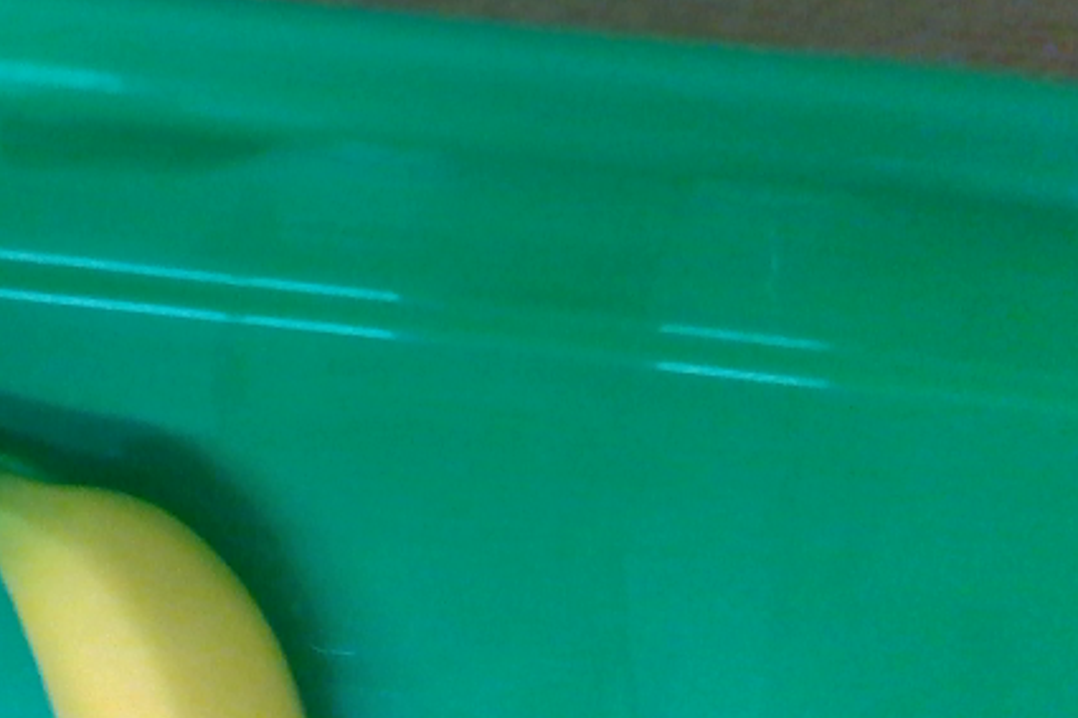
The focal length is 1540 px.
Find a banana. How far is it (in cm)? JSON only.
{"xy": [168, 681], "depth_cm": 23.8}
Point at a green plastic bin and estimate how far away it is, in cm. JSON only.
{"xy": [640, 409], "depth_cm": 26.6}
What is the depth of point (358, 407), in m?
0.268
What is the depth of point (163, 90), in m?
0.141
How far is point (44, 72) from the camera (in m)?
0.141
